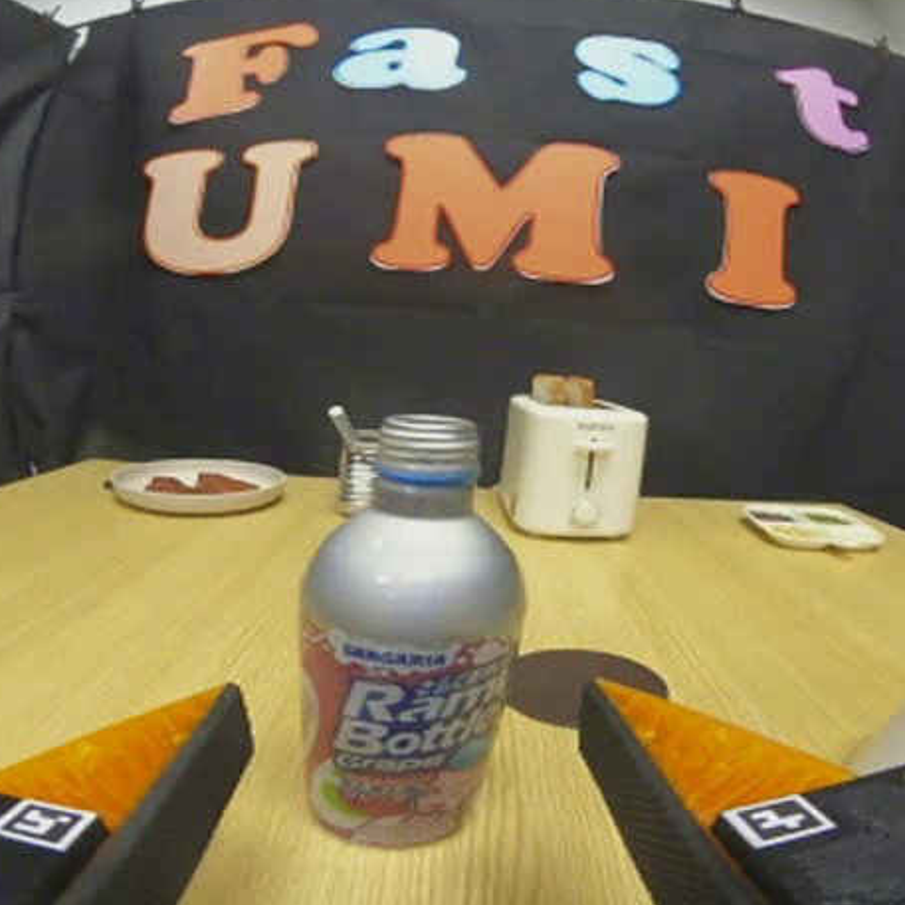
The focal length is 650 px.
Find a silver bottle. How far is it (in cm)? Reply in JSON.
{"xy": [410, 636], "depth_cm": 16.3}
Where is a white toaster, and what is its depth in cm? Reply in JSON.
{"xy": [573, 464], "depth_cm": 59.1}
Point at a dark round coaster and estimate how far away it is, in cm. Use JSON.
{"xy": [555, 682], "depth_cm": 31.4}
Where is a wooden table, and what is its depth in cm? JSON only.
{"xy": [6, 622], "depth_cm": 34.3}
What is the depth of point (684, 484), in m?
0.777
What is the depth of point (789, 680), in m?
0.301
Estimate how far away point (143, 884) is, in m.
0.077
